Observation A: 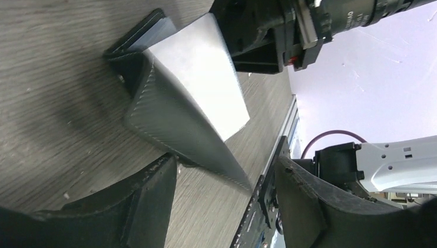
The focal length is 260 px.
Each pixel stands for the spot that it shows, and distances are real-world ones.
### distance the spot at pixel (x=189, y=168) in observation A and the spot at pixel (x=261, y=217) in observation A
21 cm

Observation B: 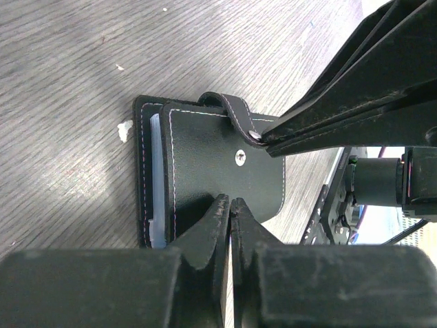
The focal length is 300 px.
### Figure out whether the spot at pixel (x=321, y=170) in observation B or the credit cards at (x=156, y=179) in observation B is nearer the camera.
the credit cards at (x=156, y=179) in observation B

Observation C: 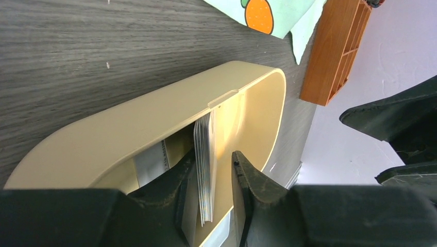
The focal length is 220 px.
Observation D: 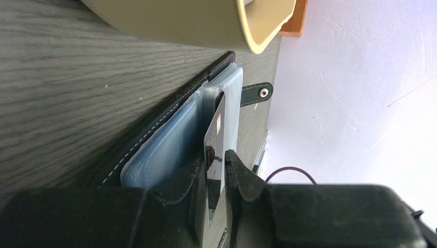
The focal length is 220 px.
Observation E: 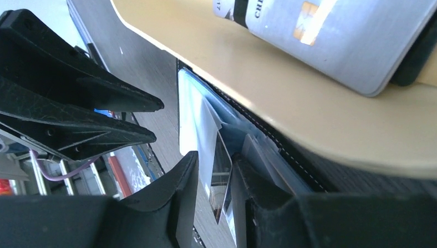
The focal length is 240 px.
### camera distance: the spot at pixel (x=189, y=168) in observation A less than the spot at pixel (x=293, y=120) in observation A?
yes

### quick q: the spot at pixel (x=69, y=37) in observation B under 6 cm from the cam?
no

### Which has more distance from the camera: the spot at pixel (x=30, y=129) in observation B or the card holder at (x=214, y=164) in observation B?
the card holder at (x=214, y=164) in observation B

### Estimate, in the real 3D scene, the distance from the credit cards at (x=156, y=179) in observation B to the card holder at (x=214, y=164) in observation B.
3 cm

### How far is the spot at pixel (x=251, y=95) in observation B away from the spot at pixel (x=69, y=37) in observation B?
13 cm

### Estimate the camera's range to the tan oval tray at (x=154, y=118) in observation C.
10 cm

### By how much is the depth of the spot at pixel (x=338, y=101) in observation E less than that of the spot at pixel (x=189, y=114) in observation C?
3 cm

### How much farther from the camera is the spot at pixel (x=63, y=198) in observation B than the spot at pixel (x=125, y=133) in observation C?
3 cm

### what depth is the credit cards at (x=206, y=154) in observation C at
13 cm

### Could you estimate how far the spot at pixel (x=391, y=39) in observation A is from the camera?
56 cm

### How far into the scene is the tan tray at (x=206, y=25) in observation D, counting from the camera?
4 cm

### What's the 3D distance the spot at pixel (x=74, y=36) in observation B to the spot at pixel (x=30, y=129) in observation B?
4 cm

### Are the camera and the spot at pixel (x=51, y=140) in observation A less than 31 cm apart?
yes

